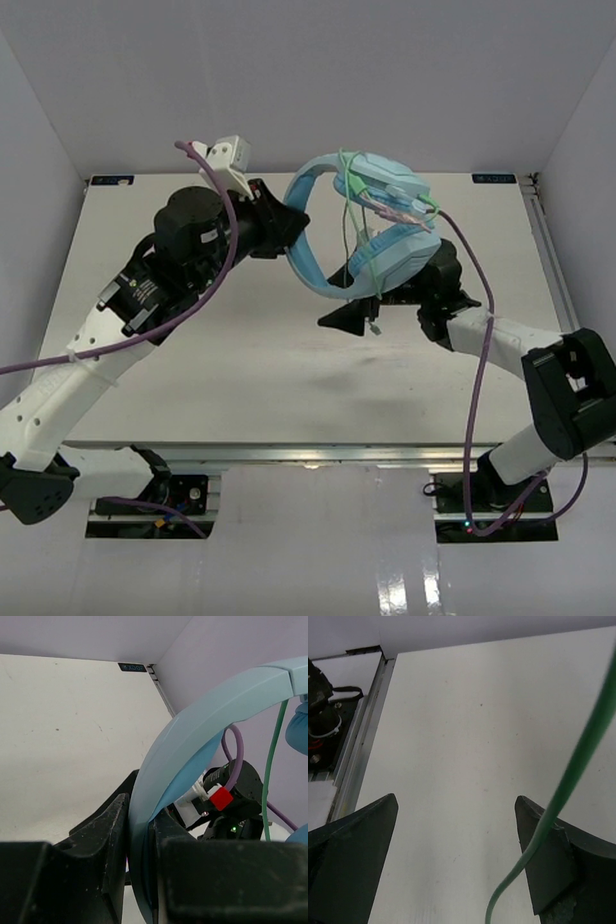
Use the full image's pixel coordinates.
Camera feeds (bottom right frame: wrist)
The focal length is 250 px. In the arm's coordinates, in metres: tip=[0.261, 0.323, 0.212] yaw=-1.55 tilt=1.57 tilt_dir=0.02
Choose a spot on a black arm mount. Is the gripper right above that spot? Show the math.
Black arm mount: pixel (309, 699)
Where the gripper would land: (474, 888)
Error right in the picture ≈ -0.257 m
Error up in the picture ≈ 0.263 m
Picture right, in the arm's axes = (cos(yaw), sin(yaw)) = (cos(-1.55), sin(-1.55)) = (0.021, -1.000)
Picture up, in the arm's axes = (-sin(yaw), cos(yaw)) = (1.000, 0.021)
Move = error right × picture right + error up × picture up = -0.257 × (0.021, -1.000) + 0.263 × (1.000, 0.021) = (0.258, 0.263) m
Target = tip + move = (0.261, 0.323) + (0.258, 0.263) = (0.519, 0.586) m
Length of the move = √(0.258² + 0.263²) = 0.368 m
Lined up (within 0.02 m)? 0.368 ≥ 0.02, so no
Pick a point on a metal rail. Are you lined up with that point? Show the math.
Metal rail: pixel (363, 744)
Where the gripper would land: (474, 888)
Error right in the picture ≈ -0.211 m
Error up in the picture ≈ 0.269 m
Picture right, in the arm's axes = (cos(yaw), sin(yaw)) = (cos(-1.55), sin(-1.55)) = (0.021, -1.000)
Picture up, in the arm's axes = (-sin(yaw), cos(yaw)) = (1.000, 0.021)
Move = error right × picture right + error up × picture up = -0.211 × (0.021, -1.000) + 0.269 × (1.000, 0.021) = (0.265, 0.217) m
Target = tip + move = (0.261, 0.323) + (0.265, 0.217) = (0.526, 0.540) m
Length of the move = √(0.265² + 0.217²) = 0.343 m
Lined up (within 0.02 m)? 0.343 ≥ 0.02, so no
